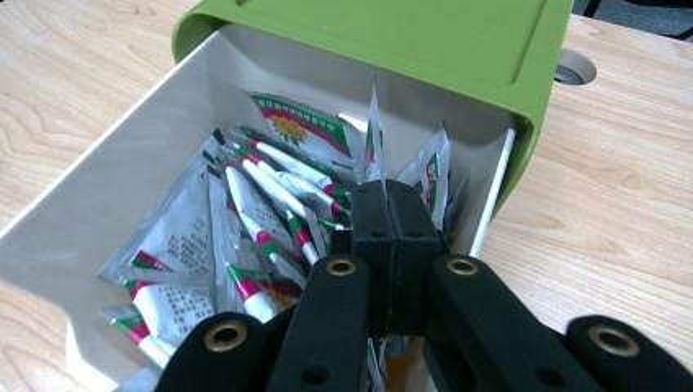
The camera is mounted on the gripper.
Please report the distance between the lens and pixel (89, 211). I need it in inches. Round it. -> about 5 in
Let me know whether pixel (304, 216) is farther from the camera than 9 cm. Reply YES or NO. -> YES
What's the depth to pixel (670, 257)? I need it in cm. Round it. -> about 22 cm
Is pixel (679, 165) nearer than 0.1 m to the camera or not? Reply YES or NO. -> NO
